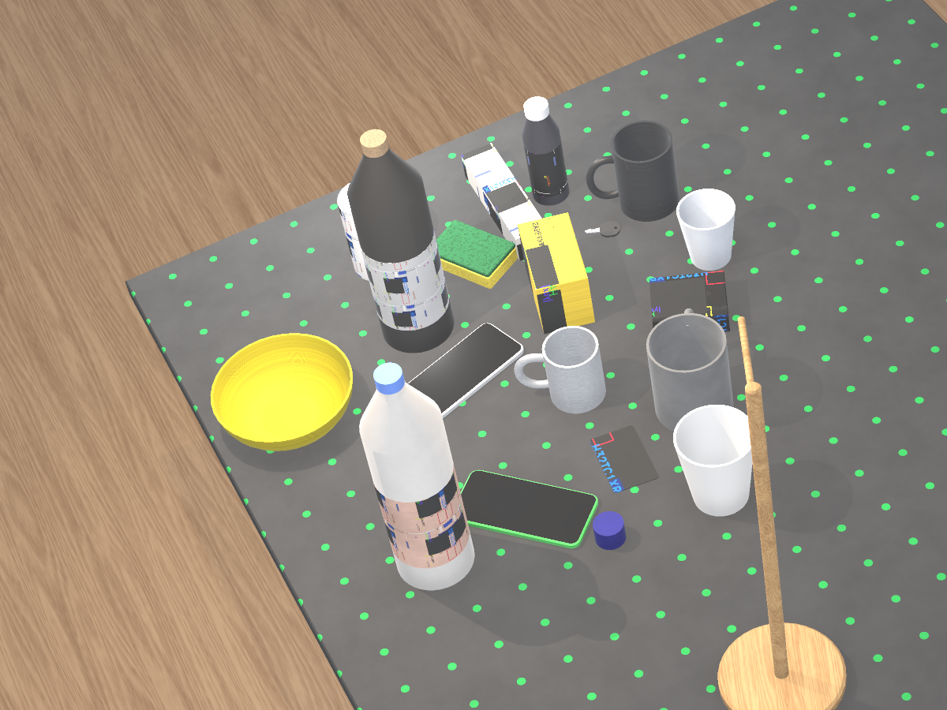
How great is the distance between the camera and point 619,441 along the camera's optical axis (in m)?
2.889

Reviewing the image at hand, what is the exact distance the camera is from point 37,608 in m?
3.876

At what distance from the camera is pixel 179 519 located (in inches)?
155.70

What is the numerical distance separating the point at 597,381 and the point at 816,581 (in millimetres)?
363

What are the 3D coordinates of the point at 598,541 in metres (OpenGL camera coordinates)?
(0.138, -0.205, -2.784)

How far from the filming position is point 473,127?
4.465 metres

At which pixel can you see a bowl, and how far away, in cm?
(282, 391), 301.2 cm

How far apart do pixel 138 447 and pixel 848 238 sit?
4.759 ft

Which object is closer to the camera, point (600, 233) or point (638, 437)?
point (638, 437)

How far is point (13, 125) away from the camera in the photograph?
15.273 ft

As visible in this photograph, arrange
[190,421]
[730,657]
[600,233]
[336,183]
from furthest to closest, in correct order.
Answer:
[336,183], [190,421], [600,233], [730,657]

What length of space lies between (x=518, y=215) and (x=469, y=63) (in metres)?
1.521

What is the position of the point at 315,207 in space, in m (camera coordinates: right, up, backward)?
(-0.202, 0.189, -3.227)

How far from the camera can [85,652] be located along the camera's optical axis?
12.487 feet

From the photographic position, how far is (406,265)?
2.921 m

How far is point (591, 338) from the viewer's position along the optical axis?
9.534 ft

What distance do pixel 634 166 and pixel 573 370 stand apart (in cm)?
31.6

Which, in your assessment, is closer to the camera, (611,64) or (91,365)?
(91,365)

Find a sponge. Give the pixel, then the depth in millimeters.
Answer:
(475, 254), 3088 millimeters
